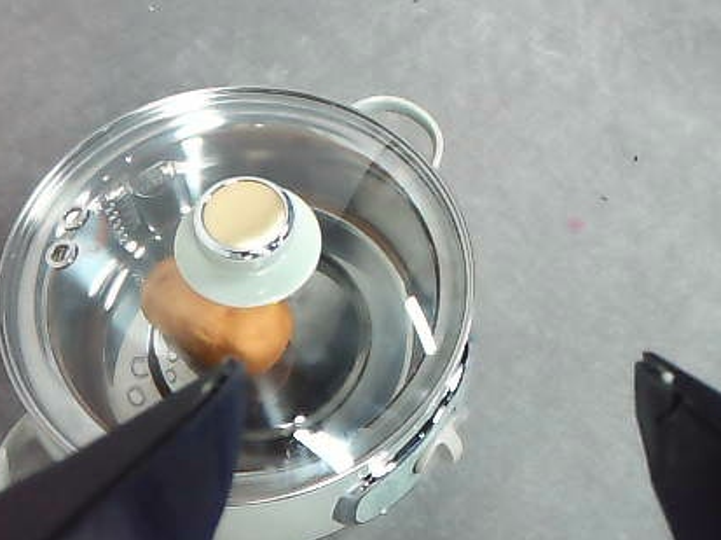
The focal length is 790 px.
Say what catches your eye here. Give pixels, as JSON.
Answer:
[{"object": "potato", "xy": [219, 318]}]

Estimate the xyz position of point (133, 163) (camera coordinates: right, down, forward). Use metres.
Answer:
(-0.126, -0.060, 0.458)

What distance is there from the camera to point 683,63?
686mm

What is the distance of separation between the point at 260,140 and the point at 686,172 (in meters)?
0.362

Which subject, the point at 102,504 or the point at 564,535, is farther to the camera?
the point at 564,535

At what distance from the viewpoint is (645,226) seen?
609 millimetres

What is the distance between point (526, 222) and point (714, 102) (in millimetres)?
221

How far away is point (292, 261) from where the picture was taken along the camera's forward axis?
0.391 m

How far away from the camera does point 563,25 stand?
70.1cm

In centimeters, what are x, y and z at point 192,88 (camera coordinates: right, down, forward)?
(-13.5, -14.8, 65.3)

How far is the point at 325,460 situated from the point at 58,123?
0.383 m

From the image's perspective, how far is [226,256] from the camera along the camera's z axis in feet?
1.221

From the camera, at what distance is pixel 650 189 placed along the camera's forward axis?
2.049 feet

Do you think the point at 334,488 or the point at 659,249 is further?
the point at 659,249

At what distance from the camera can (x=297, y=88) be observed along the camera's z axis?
0.657 metres

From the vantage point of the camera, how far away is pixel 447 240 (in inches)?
17.70

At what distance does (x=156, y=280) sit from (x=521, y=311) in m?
0.255

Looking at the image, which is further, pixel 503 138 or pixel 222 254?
pixel 503 138
